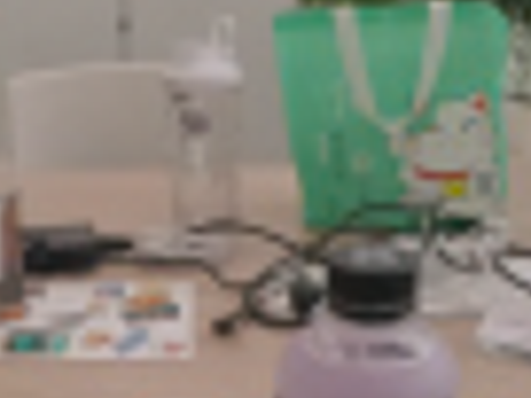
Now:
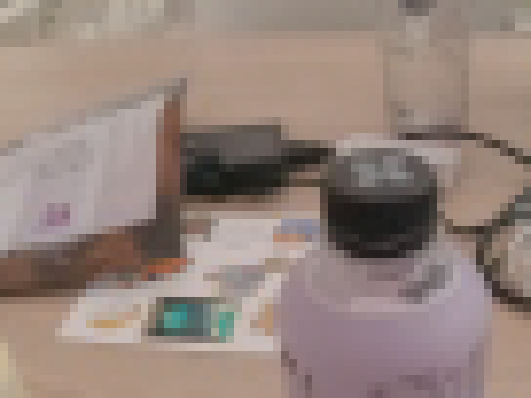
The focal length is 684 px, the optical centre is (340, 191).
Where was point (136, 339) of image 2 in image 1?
out of view
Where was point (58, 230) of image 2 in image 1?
out of view
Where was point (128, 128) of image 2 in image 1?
out of view
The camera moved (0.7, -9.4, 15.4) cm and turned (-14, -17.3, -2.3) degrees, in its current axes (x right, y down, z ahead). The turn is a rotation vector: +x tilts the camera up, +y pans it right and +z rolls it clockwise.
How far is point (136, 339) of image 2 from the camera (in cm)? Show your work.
Same point in image 1: out of view, so can't triangulate
Depth by eye ~ 38.2 cm
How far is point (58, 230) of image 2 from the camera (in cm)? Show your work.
Same point in image 1: out of view, so can't triangulate
Depth by eye ~ 47.0 cm
